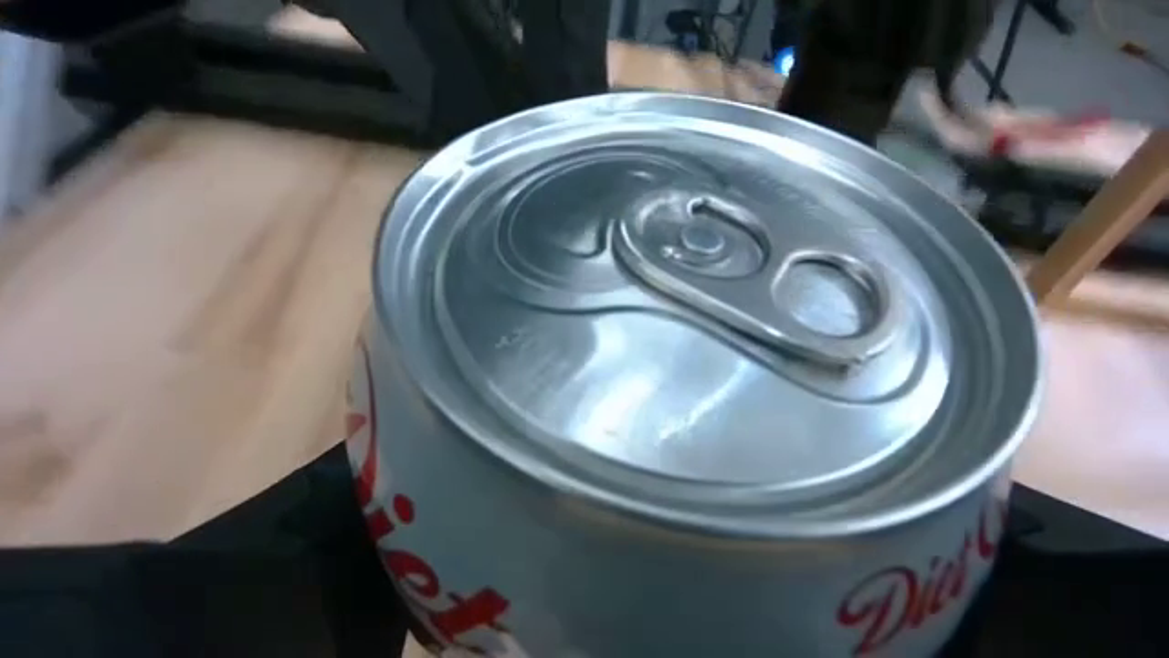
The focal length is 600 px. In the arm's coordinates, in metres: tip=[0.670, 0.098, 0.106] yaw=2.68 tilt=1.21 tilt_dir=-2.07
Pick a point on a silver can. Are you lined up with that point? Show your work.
Silver can: pixel (696, 384)
Going straight down, the gripper lands at: (638, 425)
Offset right in the picture ~ -0.003 m
Offset up in the picture ~ -0.028 m, after correcting for the viewing angle (in raw pixels, the point is above the landing spot)
Picture right, in the arm's axes = (cos(yaw), sin(yaw)) = (cos(2.68), sin(2.68)) = (-0.895, 0.445)
Picture up, in the arm's axes = (-sin(yaw), cos(yaw)) = (-0.445, -0.895)
Move = offset right * picture right + offset up * picture up = -0.003 * (-0.895, 0.445) + (-0.028) * (-0.445, -0.895) = (0.015, 0.024) m
Target = tip + move = (0.670, 0.098) + (0.015, 0.024) = (0.685, 0.122) m
Distance to move = sqrt(0.015**2 + 0.024**2) = 0.028 m
Lined up (within 0.02 m)? 0.028 >= 0.02, so no
